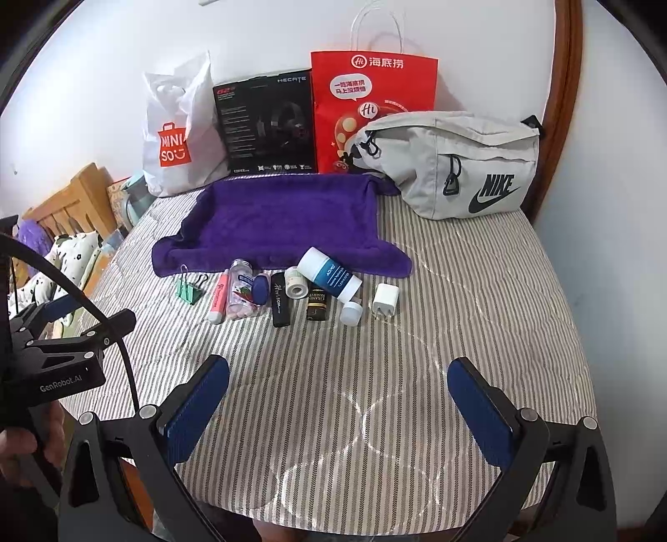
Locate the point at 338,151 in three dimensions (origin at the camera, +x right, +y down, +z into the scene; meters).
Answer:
(-0.001, -0.265, 0.467)

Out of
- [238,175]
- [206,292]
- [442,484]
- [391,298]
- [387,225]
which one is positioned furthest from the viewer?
[238,175]

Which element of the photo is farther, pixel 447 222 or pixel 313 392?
pixel 447 222

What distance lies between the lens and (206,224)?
430 millimetres

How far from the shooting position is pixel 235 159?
0.51 meters

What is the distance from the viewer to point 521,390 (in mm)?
236

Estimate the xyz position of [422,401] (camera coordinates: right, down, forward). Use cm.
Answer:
(8.9, 12.5, 24.4)

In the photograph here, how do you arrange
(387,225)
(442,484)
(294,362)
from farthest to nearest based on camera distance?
(387,225) > (294,362) > (442,484)

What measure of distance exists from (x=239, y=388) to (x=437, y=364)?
225 millimetres

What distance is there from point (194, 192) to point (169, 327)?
0.38 meters

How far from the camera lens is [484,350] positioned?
274mm

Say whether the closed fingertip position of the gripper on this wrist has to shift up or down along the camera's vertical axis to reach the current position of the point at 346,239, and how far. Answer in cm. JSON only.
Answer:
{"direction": "up", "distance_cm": 10.5}

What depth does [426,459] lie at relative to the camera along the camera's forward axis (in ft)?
0.67

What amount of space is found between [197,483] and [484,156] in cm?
61.4

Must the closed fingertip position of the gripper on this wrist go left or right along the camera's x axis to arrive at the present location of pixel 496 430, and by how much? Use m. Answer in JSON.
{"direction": "right", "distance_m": 0.052}

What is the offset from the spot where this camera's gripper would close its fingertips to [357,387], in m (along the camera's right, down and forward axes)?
(0.018, 0.073, 0.127)

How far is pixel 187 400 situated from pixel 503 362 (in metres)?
0.33

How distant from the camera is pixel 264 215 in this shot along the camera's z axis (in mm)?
437

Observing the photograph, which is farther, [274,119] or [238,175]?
[238,175]

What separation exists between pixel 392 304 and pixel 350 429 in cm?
14.8

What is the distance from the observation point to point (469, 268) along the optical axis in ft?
1.17

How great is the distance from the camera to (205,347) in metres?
0.28

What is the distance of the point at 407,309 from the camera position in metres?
0.32

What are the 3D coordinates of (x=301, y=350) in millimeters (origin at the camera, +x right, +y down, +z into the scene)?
(-43, 76, 285)

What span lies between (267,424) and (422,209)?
39.6 cm

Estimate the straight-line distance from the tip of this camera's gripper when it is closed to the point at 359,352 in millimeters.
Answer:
159

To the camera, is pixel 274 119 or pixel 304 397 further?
pixel 274 119
